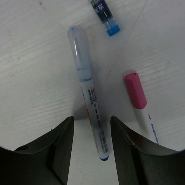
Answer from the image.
Q: Does the capped blue pen near [92, 104] lie closer than 3 cm to the tips of the claw?
(A) No
(B) Yes
A: B
